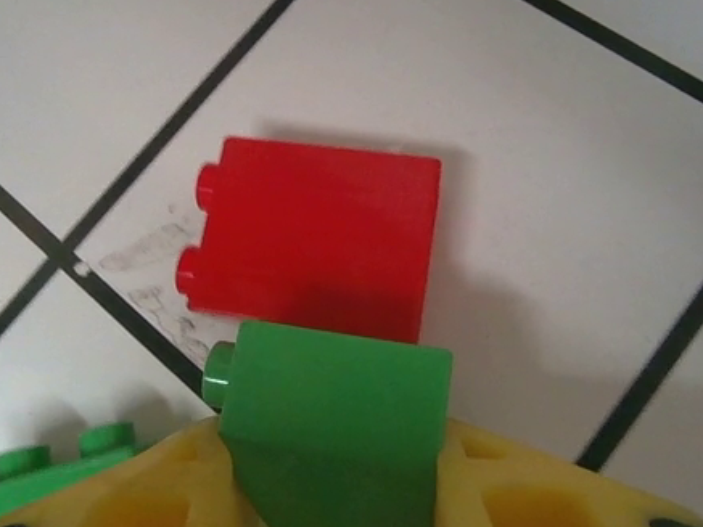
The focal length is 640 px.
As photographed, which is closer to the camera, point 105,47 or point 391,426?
point 391,426

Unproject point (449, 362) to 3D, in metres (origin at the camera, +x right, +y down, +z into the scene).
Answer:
(0.013, 0.013, 0.083)

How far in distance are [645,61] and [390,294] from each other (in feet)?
0.226

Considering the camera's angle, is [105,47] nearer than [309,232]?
No

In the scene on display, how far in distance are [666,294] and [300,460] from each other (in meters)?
0.071

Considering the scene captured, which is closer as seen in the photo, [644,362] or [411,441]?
[411,441]

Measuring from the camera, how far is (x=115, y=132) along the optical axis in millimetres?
130

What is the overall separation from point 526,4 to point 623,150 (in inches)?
1.40

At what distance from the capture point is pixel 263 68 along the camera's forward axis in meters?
0.129

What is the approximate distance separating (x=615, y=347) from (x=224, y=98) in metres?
0.088

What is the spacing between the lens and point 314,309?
0.102 meters

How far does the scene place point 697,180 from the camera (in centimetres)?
11.5

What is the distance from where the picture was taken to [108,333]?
0.396 ft

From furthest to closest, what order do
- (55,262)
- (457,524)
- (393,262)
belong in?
1. (55,262)
2. (393,262)
3. (457,524)

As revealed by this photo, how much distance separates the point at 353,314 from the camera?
0.101 m

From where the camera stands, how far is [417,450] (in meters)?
0.081

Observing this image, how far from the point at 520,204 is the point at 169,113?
73mm

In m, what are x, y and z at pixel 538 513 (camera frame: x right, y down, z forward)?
(0.021, 0.028, 0.073)

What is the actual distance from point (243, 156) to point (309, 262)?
0.075 feet

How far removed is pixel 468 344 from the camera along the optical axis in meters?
0.113

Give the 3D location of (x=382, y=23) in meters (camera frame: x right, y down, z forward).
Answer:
(0.006, -0.050, 0.129)

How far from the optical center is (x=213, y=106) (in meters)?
0.129

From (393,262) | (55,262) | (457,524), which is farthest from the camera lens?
(55,262)
